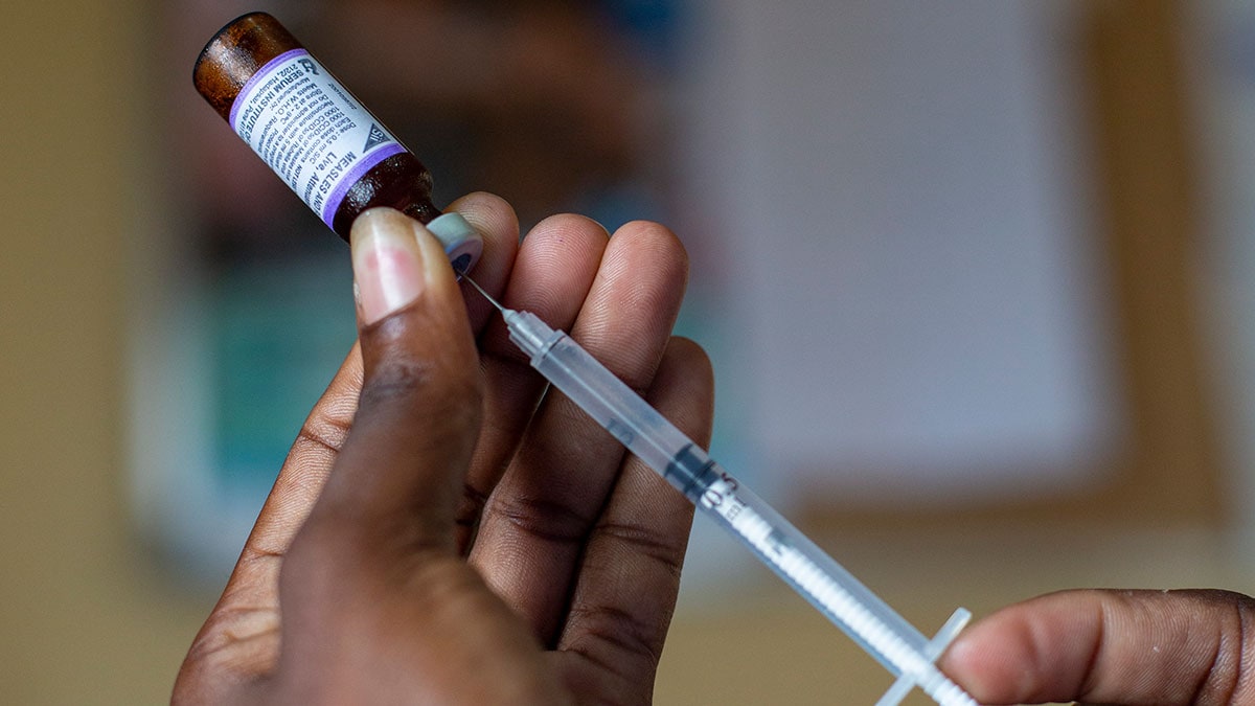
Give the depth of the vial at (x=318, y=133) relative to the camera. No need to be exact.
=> The depth is 22 centimeters.
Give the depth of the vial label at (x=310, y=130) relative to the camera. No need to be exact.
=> The depth is 22 centimeters.
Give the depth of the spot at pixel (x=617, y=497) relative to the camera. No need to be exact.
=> The depth is 26 centimeters.
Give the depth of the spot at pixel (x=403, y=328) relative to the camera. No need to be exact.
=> The depth is 20 centimeters.
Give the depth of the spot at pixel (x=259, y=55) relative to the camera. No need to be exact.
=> The depth is 23 centimeters.
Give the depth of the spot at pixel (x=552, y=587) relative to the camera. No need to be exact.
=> The depth is 25 centimeters.
